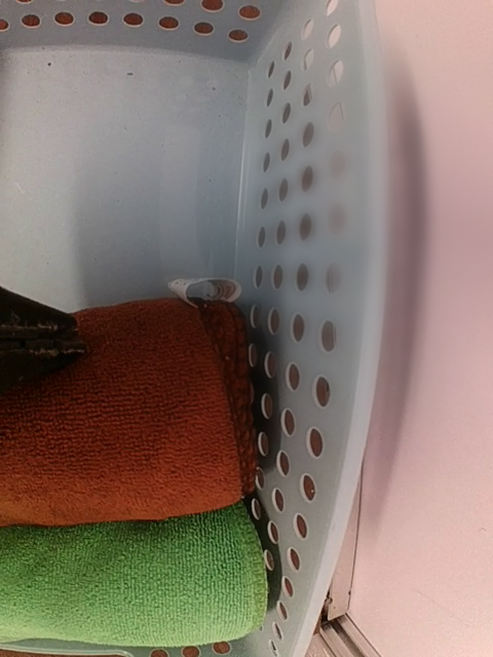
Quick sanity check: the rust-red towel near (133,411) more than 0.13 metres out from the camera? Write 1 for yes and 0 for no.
0
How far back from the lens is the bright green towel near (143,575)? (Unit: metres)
about 0.089 metres
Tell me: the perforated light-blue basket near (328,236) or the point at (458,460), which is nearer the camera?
the perforated light-blue basket near (328,236)
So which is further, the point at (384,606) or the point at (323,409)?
the point at (384,606)
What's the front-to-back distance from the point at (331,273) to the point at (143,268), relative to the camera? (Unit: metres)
about 0.049 metres
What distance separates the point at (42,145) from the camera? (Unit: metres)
about 0.114 metres
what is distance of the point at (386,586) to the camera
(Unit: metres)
about 0.192 metres
